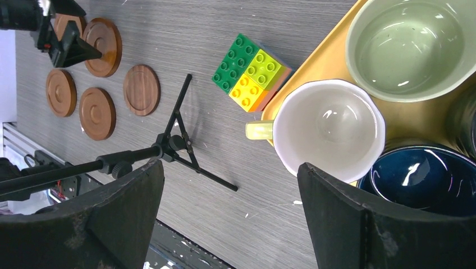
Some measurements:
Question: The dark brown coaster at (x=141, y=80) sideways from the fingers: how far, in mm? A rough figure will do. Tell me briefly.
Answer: Should be 161 millimetres left.

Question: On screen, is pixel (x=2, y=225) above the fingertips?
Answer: No.

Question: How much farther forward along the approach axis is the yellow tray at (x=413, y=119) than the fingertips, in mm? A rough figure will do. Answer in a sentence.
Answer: I'd say 91 millimetres.

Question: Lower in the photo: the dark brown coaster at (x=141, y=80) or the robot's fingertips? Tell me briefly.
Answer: In the photo, the robot's fingertips appear lower than the dark brown coaster at (x=141, y=80).

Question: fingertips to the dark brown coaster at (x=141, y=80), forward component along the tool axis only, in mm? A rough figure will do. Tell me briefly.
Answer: 268 millimetres in the pointing direction.

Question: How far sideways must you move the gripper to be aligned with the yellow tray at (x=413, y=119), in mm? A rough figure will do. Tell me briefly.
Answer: Maybe 188 millimetres right.

